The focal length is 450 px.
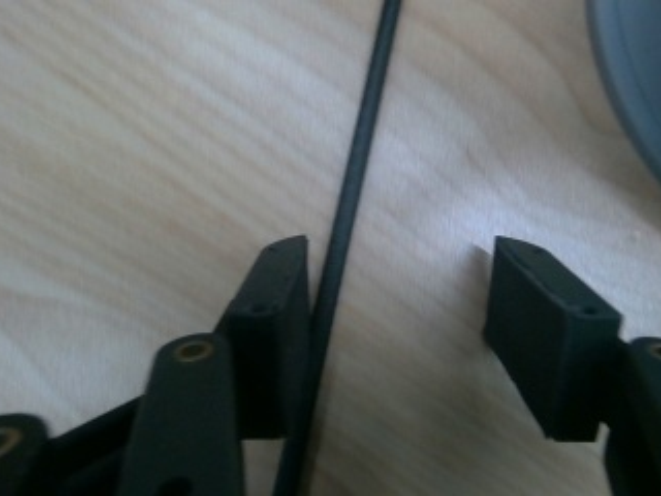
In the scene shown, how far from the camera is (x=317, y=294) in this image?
0.111 meters

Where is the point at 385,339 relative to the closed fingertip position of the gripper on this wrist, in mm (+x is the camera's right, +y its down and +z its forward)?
(-3, 16, -3)

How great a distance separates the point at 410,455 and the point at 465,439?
1.4 cm

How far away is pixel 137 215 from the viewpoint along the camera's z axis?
0.116 m

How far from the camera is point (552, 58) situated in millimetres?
112

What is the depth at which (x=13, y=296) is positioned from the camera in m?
0.117

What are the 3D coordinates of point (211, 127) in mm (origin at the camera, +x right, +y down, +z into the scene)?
(-30, -31, 117)

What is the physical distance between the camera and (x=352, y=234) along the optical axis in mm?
112

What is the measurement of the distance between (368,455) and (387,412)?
1.1 cm

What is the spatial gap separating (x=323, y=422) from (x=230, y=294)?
38mm

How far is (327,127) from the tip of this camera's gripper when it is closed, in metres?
0.041

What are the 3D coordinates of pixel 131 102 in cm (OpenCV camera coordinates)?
(-5.1, -3.8, 12.0)

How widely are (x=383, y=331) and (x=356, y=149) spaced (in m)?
0.046

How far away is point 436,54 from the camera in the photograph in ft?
0.377

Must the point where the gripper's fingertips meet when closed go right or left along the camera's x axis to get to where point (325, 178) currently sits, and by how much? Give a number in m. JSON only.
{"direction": "left", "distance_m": 0.018}

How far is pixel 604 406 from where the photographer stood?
0.222 feet

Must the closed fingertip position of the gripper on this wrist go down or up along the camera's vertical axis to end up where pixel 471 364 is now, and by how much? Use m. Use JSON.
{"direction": "down", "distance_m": 0.022}

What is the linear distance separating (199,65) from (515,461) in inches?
4.98

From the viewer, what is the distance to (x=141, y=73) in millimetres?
120

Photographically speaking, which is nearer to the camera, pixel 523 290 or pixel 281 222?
pixel 523 290

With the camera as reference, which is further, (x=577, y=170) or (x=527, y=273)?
(x=577, y=170)

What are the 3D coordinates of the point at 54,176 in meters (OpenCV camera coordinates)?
(-0.070, -0.018, 0.119)

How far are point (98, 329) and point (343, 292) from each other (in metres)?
0.061

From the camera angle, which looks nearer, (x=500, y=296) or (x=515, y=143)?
(x=500, y=296)

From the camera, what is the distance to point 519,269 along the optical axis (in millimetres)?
77
